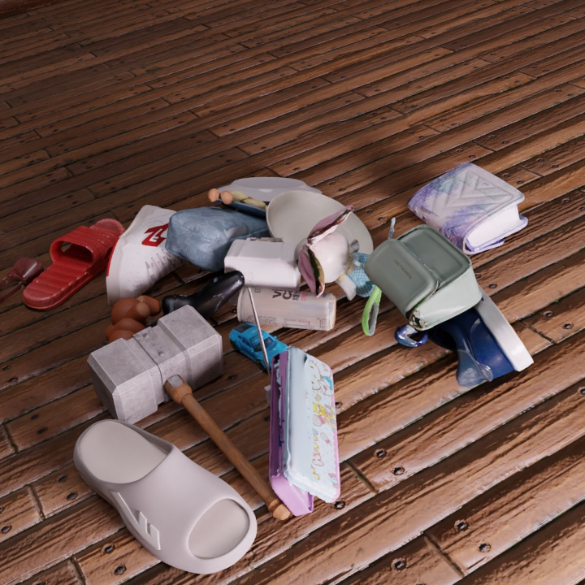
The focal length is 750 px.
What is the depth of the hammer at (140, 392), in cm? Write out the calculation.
Opposite edges: (191, 307), (275, 517)
Actual size across the line of sight ≈ 27.8 cm
Size in pixels = √((275 − 191)² + (517 − 307)²) = 226 px
Distance = focal length × actual size ÷ size in pixels = 750 × 27.8 ÷ 226 = 92.3 cm
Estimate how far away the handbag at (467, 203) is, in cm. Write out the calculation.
Opposite edges: (434, 179), (510, 235)
Actual size across the line of sight ≈ 15.3 cm
Size in pixels = √((510 − 434)² + (235 − 179)²) = 94 px
Distance = focal length × actual size ÷ size in pixels = 750 × 15.3 ÷ 94 = 122.1 cm
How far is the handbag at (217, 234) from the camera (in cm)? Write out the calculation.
Opposite edges: (165, 246), (268, 229)
Actual size across the line of sight ≈ 16.8 cm
Size in pixels = √((268 − 165)² + (246 − 229)²) = 104 px
Distance = focal length × actual size ÷ size in pixels = 750 × 16.8 ÷ 104 = 121.2 cm
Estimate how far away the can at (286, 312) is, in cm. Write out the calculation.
Opposite edges: (236, 304), (336, 313)
Actual size across the line of sight ≈ 14.4 cm
Size in pixels = √((336 − 236)² + (313 − 304)²) = 100 px
Distance = focal length × actual size ÷ size in pixels = 750 × 14.4 ÷ 100 = 108.0 cm
